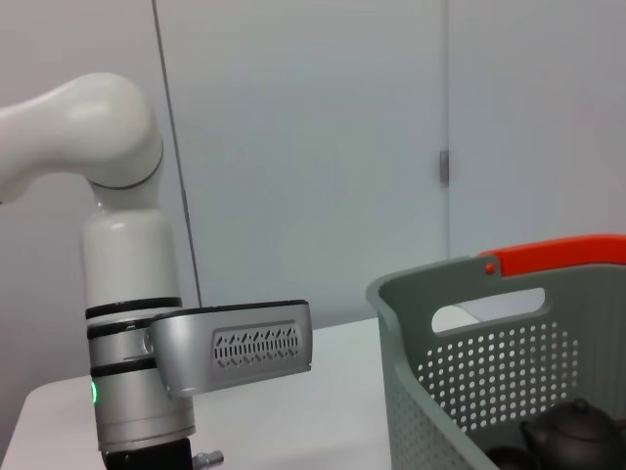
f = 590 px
distance from camera to the spot at pixel (326, 82) in millimetres? A rough figure will do.
Answer:
Somewhere near 755 millimeters.
Is the separation between the spot at pixel (298, 232) and the camera under 2000 millimeters? Write 1 for yes and 0 for no.
Answer:
1
Please determine whether the spot at pixel (541, 33) is closer to the camera than the spot at pixel (335, 170). Write 1 for yes and 0 for no.
Answer:
1
How far does the spot at pixel (507, 41) lie from the point of view of this shot in millimetres? A rough figure will do.
Answer:
That's 693 millimeters.
I'm trying to tell which is farther from the camera, the spot at pixel (338, 329) or the spot at pixel (24, 454).
Answer:
The spot at pixel (338, 329) is deeper.
I want to know how far the spot at pixel (335, 170) is from the spot at pixel (541, 33). Answer in millimetres. A rough figure will do.
Answer:
294 millimeters or so.
